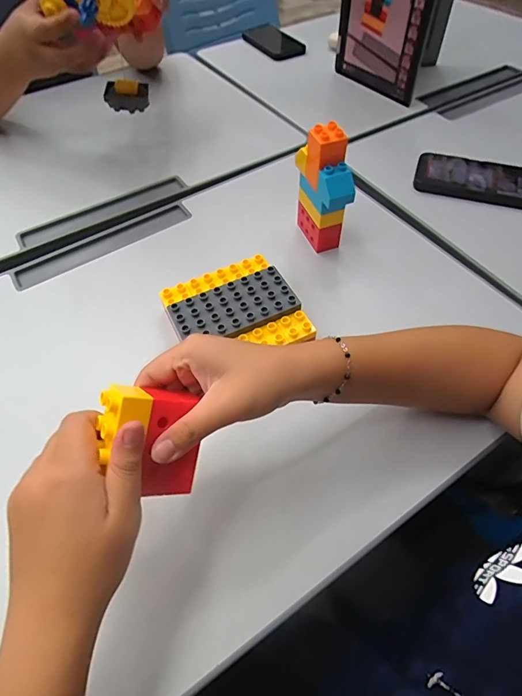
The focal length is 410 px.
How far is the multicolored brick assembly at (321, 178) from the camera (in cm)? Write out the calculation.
Endpoints: (322, 124), (327, 251)
Real size ≈ 15.3 cm
Size in pixels = √((327 − 322)² + (251 − 124)²) = 127 px
Distance = focal length × real size ÷ size in pixels = 410 × 15.3 ÷ 127 = 49.4 cm
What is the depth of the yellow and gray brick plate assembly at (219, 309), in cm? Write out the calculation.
Endpoints: (161, 300), (298, 300)
Real size ≈ 14.9 cm
Size in pixels = 298 − 161 = 137 px
Distance = focal length × real size ÷ size in pixels = 410 × 14.9 ÷ 137 = 44.6 cm
